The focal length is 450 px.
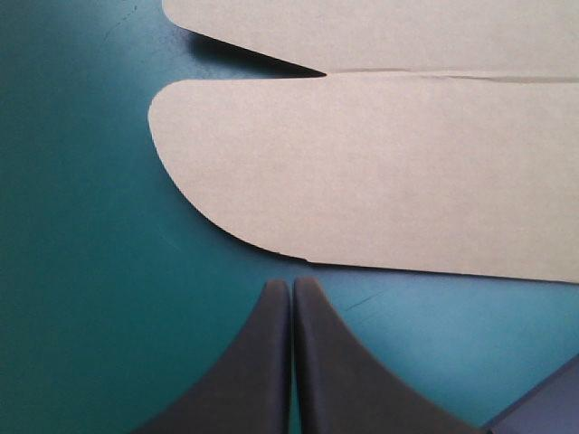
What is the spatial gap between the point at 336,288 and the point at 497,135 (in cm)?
10.7

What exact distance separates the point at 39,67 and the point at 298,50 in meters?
0.158

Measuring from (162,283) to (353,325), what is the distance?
9.5 centimetres

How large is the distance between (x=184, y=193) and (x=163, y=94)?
62 mm

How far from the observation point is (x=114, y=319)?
0.220 m

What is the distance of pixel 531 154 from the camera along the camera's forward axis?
212 mm

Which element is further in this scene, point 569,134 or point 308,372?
point 569,134

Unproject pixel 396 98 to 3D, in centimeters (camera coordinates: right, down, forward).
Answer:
(5.7, -5.0, 23.1)

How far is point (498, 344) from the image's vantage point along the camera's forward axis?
0.192 meters

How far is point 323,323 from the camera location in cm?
9.1

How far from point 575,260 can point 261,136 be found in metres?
0.156

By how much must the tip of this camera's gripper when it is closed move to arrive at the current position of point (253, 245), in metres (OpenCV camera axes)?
(-0.017, -0.006, 0.101)

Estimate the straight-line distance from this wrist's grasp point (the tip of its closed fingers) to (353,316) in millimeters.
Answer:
92

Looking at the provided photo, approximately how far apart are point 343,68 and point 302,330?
0.594 feet

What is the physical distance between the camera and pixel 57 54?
275mm

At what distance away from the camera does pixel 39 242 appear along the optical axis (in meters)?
0.239

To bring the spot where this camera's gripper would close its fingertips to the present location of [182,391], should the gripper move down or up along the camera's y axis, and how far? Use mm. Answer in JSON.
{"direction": "down", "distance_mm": 58}

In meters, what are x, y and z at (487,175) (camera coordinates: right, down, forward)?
(0.095, -0.009, 0.212)

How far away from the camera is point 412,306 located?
20.1cm

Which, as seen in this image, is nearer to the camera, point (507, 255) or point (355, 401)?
point (355, 401)

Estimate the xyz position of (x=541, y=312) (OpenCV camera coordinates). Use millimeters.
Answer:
(109, 50, 193)

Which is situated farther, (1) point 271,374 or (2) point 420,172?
(2) point 420,172

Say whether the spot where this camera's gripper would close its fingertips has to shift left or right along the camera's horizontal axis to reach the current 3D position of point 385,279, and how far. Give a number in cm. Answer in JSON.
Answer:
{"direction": "right", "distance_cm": 4.4}

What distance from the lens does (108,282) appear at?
22.6 cm

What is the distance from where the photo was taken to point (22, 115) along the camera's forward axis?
265 mm
